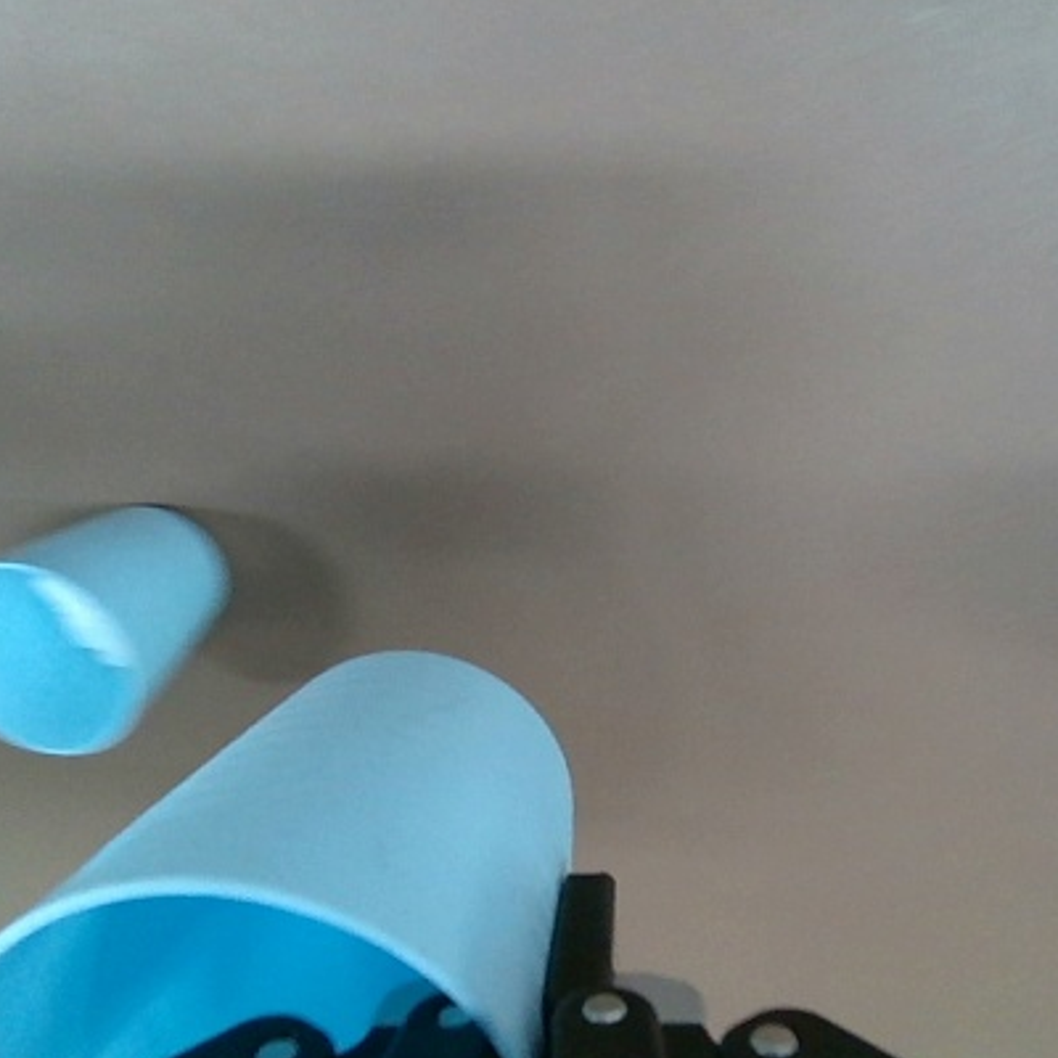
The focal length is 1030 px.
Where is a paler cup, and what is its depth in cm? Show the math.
Location: (64, 625)
Opposite edges: (46, 536), (124, 736)
Apparent size = √((124 − 46)² + (736 − 536)²) = 215 px
True size ≈ 7.5 cm
Distance from the camera = focal length × true size / apparent size = 1030 × 7.5 / 215 = 35.9 cm
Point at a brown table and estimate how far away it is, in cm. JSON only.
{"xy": [964, 308], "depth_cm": 34.0}
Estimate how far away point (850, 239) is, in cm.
33.7
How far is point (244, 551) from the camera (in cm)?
42.3
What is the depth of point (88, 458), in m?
0.42
